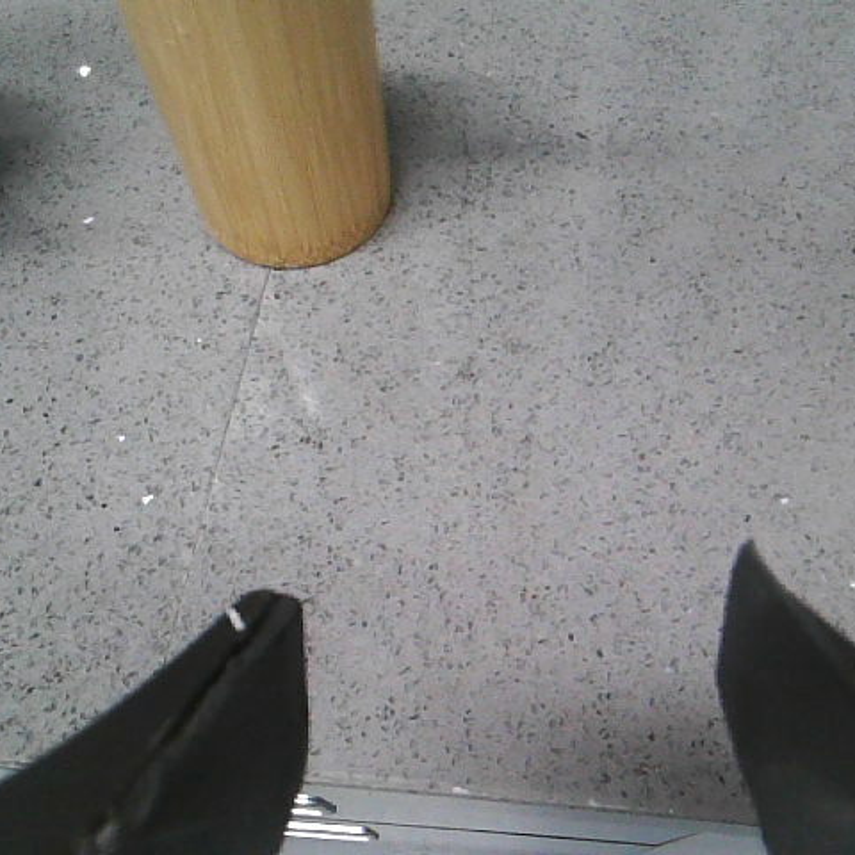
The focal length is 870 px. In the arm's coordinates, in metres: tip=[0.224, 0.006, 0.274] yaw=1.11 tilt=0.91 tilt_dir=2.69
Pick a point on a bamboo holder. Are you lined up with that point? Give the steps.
Bamboo holder: pixel (266, 84)
Going straight down, the gripper lands at: (522, 811)
Error right in the image ≈ -0.073 m
Error up in the image ≈ 0.196 m
Image right, in the arm's axes = (cos(yaw), sin(yaw)) = (cos(1.11), sin(1.11)) = (0.445, 0.896)
Image up, in the arm's axes = (-sin(yaw), cos(yaw)) = (-0.896, 0.445)
Move = error right × image right + error up × image up = -0.073 × (0.445, 0.896) + 0.196 × (-0.896, 0.445) = (-0.208, 0.022) m
New position = tip + move = (0.224, 0.006) + (-0.208, 0.022) = (0.016, 0.028) m
Length of the move = √((-0.208)² + 0.022²) = 0.209 m
Lined up (within 0.02 m)? 0.209 ≥ 0.02, so no
